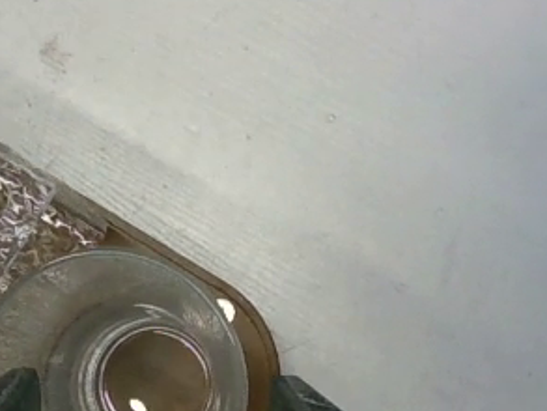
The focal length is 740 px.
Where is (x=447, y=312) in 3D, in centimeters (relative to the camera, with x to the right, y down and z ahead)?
(7.7, 4.9, 34.2)

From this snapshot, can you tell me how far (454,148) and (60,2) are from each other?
205mm

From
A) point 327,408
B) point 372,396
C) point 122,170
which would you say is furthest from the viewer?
point 122,170

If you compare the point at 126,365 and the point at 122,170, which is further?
the point at 122,170

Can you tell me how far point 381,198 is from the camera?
35.3 cm

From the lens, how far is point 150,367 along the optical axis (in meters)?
0.303

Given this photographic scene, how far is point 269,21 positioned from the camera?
1.221 ft

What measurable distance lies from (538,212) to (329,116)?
0.339 feet

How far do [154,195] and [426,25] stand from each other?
151 mm

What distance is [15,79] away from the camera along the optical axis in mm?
365

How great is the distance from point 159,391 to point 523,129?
0.204 metres

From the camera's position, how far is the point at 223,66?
367 millimetres

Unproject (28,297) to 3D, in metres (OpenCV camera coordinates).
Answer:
(-0.072, 0.027, 0.208)

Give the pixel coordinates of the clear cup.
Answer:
[131, 395]

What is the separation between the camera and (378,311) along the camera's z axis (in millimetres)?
341

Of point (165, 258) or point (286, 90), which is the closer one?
point (165, 258)

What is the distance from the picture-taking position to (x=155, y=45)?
369 millimetres

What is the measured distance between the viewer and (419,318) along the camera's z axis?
341mm
